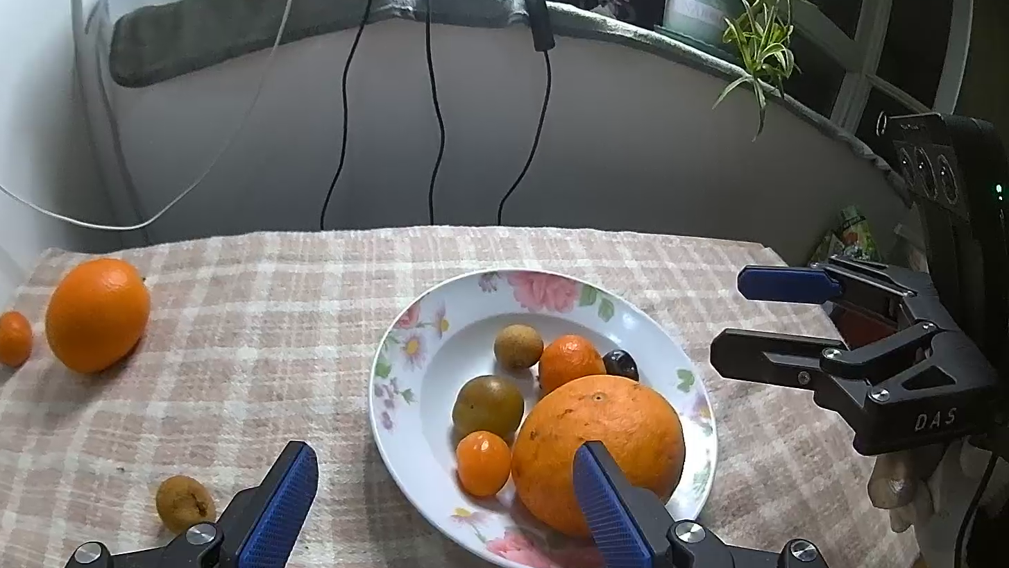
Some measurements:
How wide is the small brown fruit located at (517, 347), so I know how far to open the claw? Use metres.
0.026 m

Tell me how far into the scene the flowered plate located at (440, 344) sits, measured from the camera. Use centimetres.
22.4 cm

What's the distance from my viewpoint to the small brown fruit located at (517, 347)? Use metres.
0.224 m

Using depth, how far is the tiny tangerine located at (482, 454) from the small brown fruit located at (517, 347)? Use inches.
2.8 in

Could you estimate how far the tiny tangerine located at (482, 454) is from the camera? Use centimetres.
17.2 cm

